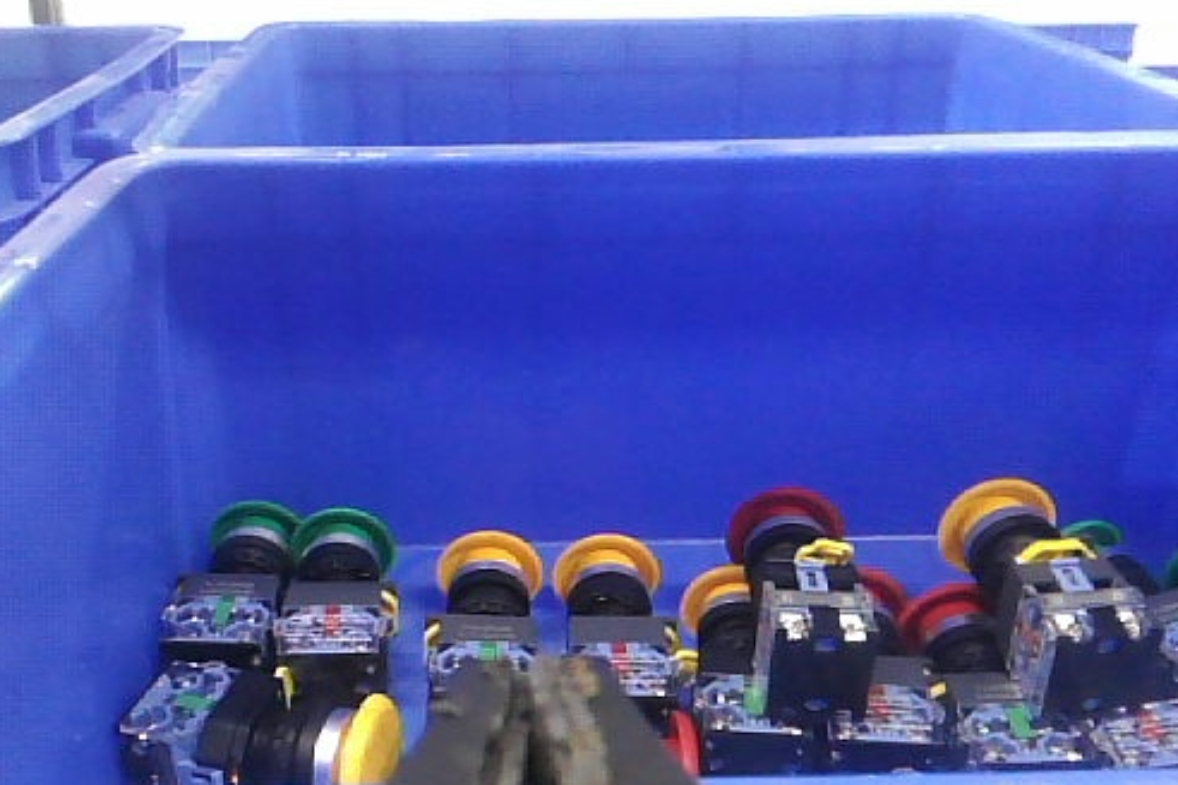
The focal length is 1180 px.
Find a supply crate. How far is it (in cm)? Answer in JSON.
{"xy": [526, 82], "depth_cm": 68.0}
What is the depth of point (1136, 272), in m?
0.429
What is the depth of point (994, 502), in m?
0.390
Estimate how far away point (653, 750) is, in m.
0.099
